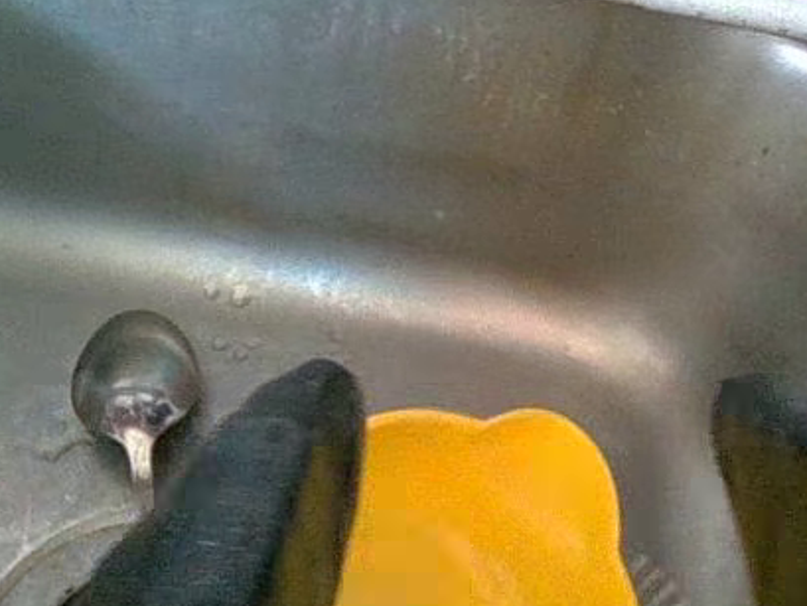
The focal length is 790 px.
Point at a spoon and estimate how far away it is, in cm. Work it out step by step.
Position in the image: (135, 381)
Edges: (73, 379), (175, 423)
Size in pixels = √((175 − 73)² + (423 − 379)²) = 111 px
Physical size ≈ 3.5 cm
Distance from the camera = focal length × physical size / size in pixels = 790 × 3.5 / 111 = 24.9 cm
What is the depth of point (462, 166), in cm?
25.4
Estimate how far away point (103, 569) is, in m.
0.060
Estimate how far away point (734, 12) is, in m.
0.192
